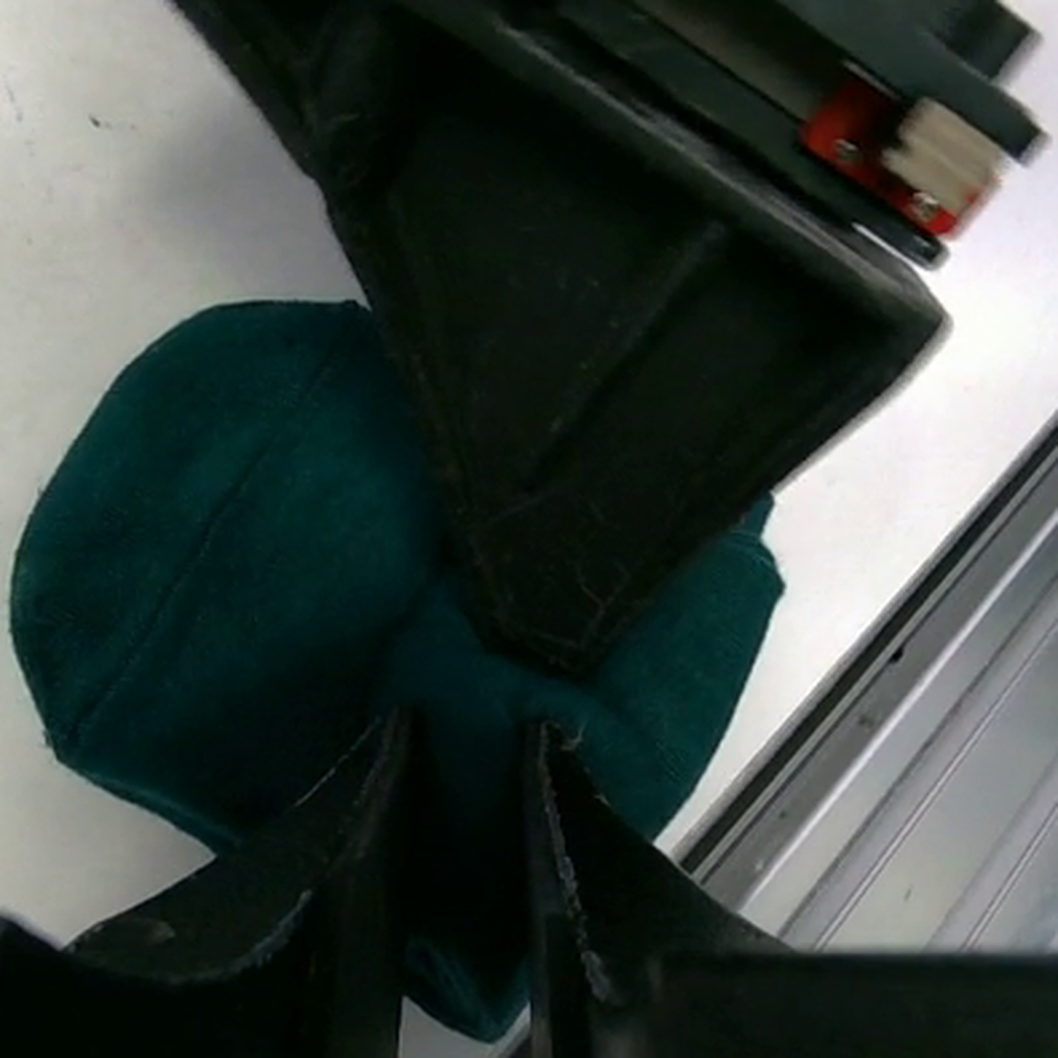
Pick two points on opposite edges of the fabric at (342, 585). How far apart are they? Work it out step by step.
Real size: about 9.5 cm
Edges: (95, 416), (674, 812)
Size in pixels = sqrt((674 - 95)^2 + (812 - 416)^2) = 701 px
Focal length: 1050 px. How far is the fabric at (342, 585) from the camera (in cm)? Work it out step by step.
Depth = focal length * real size / size in pixels = 1050 * 9.5 / 701 = 14.2 cm
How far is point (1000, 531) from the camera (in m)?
0.247
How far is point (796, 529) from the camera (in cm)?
21.6
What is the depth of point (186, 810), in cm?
14.0
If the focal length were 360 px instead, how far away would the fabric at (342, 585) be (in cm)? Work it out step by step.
Depth = focal length * real size / size in pixels = 360 * 9.5 / 701 = 4.9 cm
